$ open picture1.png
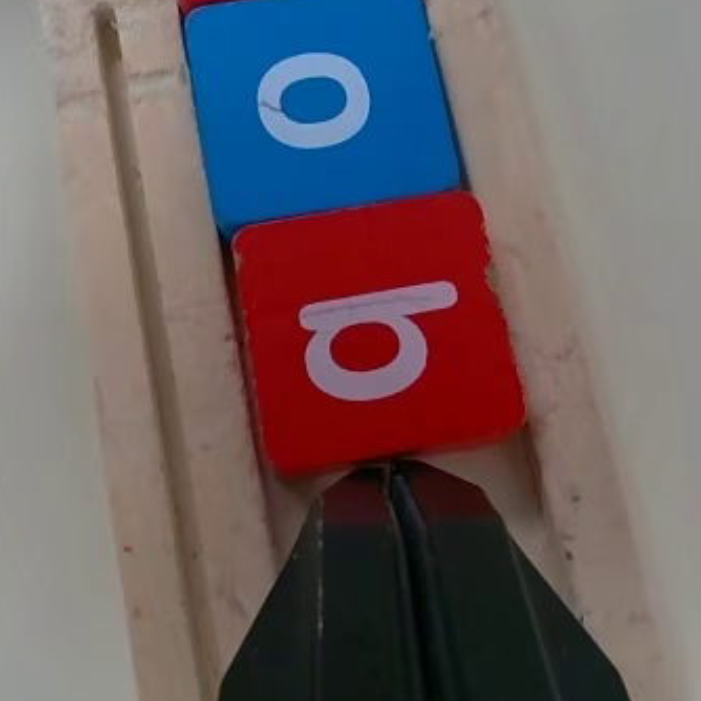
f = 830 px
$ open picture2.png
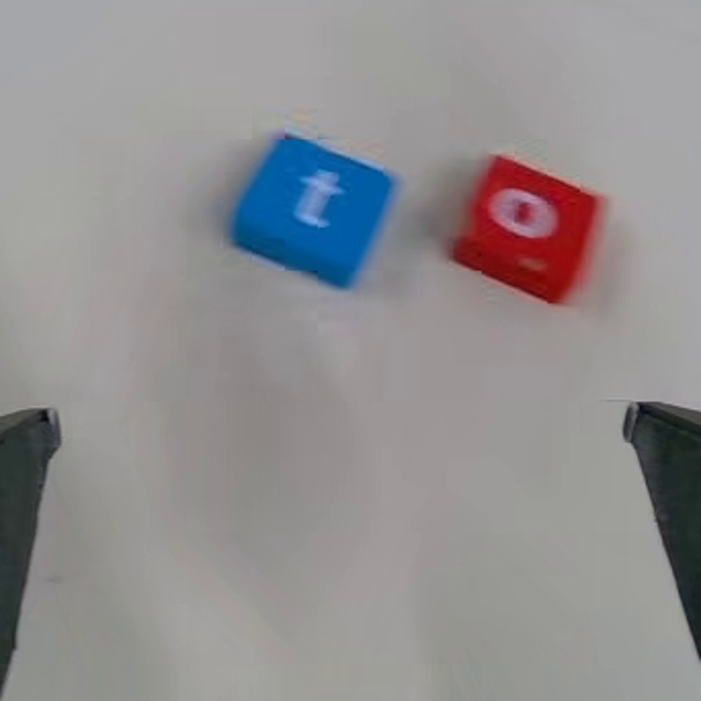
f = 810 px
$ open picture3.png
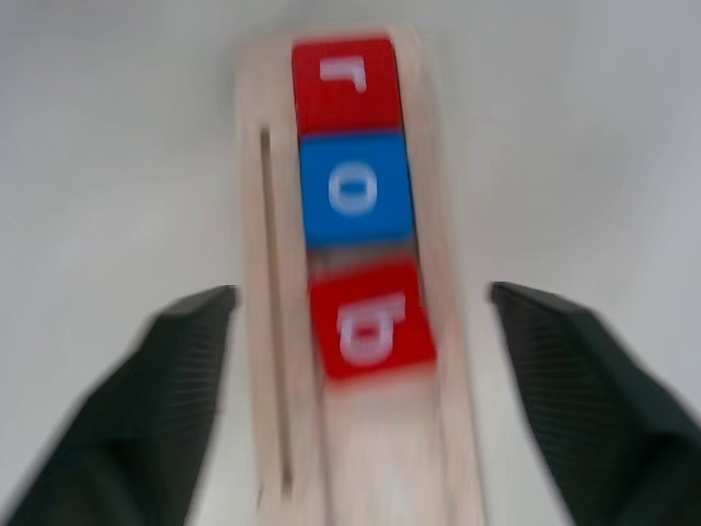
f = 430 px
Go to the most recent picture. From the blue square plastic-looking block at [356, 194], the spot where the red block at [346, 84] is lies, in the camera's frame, 3mm left, 32mm up and 6mm forward.
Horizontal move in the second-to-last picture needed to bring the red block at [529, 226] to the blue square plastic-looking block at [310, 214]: left.
